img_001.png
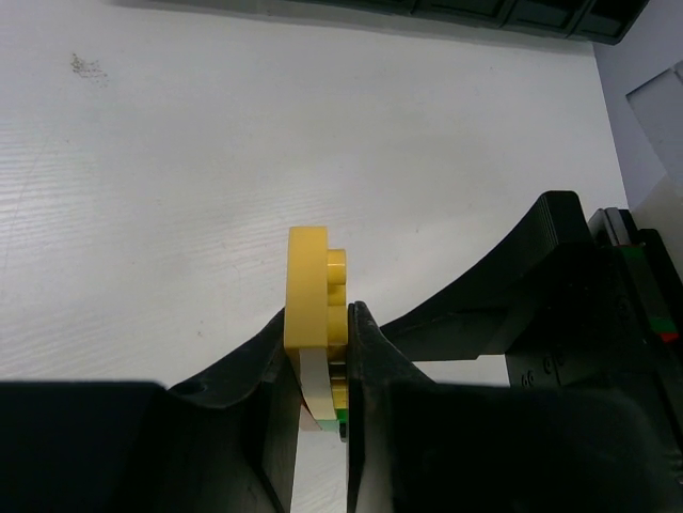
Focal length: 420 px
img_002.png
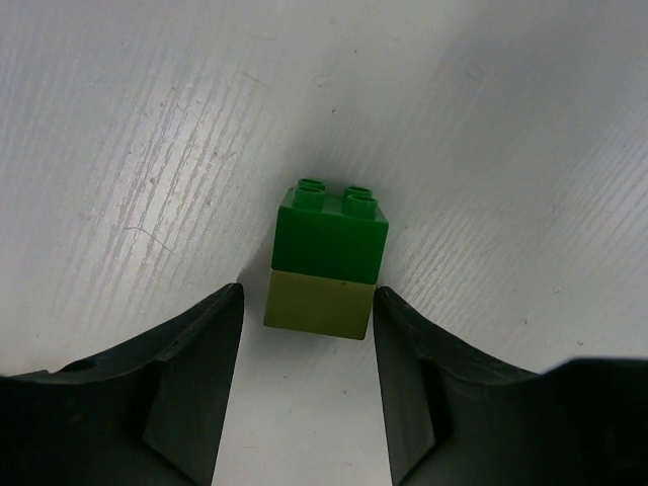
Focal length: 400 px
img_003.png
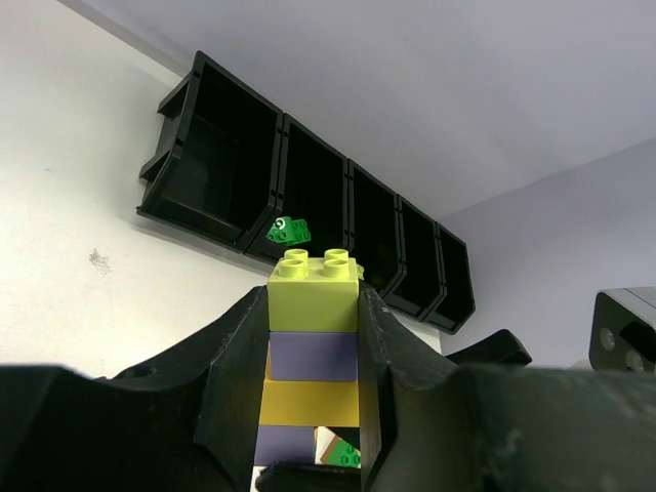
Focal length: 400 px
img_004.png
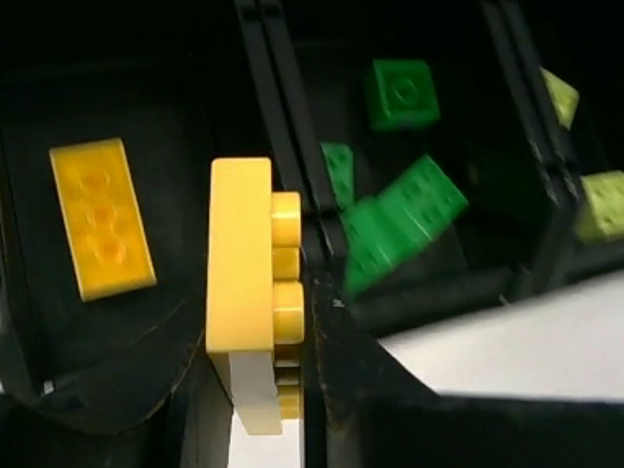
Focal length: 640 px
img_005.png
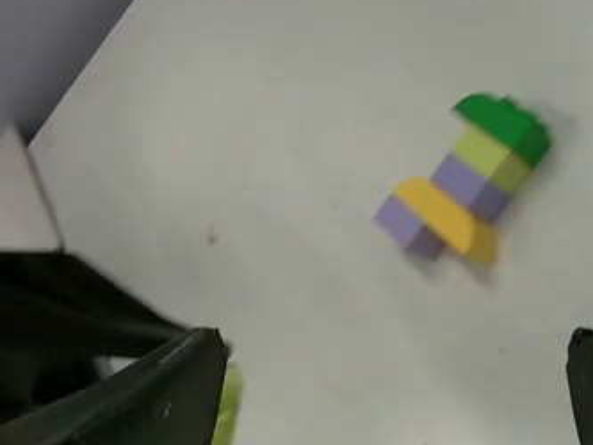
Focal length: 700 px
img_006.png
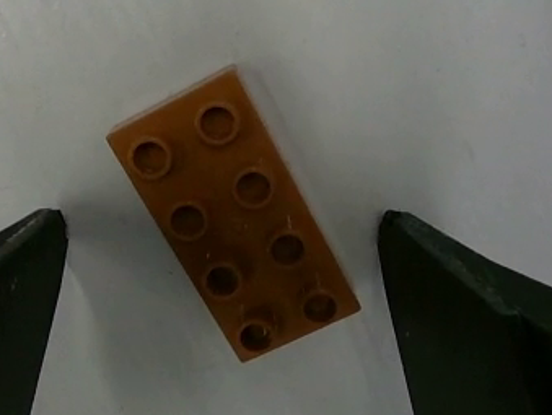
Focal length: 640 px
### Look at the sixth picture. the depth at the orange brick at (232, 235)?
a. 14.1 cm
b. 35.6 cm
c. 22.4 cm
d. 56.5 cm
a. 14.1 cm

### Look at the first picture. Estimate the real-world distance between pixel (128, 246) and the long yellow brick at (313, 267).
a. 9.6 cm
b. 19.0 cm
b. 19.0 cm

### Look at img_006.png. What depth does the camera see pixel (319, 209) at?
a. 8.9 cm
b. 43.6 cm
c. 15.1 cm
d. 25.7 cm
c. 15.1 cm

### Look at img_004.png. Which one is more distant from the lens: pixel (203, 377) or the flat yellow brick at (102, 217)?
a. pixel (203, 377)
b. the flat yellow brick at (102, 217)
b. the flat yellow brick at (102, 217)

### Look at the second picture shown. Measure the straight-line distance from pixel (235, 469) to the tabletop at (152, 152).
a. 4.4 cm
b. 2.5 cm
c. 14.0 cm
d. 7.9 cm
c. 14.0 cm

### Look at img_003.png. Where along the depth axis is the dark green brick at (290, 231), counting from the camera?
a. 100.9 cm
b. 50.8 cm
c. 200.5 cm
b. 50.8 cm

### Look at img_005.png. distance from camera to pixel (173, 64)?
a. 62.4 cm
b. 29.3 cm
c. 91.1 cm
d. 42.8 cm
a. 62.4 cm

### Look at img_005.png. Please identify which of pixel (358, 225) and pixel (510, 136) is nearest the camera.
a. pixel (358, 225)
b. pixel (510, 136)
b. pixel (510, 136)

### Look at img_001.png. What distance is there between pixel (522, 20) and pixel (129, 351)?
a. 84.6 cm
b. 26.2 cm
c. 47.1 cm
c. 47.1 cm

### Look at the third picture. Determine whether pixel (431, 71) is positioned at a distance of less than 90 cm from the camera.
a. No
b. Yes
b. Yes

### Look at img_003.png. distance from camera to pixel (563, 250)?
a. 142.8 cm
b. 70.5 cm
b. 70.5 cm

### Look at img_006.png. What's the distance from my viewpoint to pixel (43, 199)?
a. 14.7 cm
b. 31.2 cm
a. 14.7 cm

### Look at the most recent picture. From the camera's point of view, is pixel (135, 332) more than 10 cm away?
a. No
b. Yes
b. Yes

